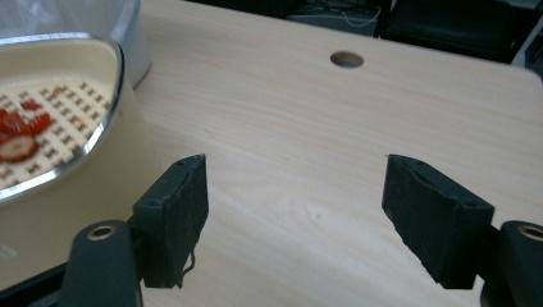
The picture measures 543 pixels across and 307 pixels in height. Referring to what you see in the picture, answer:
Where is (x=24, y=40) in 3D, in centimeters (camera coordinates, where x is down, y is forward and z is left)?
(-7.6, 18.7, 16.6)

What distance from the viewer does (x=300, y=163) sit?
0.919 feet

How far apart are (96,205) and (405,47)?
0.46m

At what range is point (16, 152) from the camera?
0.501 ft

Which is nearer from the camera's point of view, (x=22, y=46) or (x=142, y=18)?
(x=22, y=46)

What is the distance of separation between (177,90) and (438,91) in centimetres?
33.9

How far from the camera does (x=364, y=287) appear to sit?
0.20 metres

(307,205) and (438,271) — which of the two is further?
(307,205)

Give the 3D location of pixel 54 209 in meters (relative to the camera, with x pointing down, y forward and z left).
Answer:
(0.025, 0.122, 0.096)

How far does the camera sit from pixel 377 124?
1.042 ft

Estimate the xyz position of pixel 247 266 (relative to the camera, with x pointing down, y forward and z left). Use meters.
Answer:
(0.087, 0.213, 0.018)

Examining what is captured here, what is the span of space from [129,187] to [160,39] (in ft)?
1.24

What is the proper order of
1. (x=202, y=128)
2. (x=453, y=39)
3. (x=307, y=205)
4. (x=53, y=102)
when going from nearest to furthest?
(x=53, y=102) → (x=307, y=205) → (x=202, y=128) → (x=453, y=39)

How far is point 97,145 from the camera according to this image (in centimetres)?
12.3

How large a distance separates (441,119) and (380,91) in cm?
7.8

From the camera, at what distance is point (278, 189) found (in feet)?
0.85

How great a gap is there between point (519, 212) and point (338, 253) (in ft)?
0.55

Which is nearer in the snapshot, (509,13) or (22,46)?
(22,46)

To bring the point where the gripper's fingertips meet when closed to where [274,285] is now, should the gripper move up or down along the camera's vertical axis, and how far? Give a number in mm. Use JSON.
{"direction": "down", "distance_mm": 91}

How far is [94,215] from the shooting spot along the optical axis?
0.468ft

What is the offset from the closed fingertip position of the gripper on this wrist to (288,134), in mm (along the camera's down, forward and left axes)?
(-27, 195, -11)

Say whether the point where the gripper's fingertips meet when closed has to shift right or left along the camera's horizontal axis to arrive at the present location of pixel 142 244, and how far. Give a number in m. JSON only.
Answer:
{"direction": "left", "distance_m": 0.039}

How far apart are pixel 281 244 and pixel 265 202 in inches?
1.64

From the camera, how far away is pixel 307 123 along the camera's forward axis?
1.048ft

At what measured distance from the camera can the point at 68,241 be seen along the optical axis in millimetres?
143

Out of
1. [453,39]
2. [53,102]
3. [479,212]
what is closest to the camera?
[479,212]

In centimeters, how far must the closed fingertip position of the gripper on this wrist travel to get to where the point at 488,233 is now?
6.5
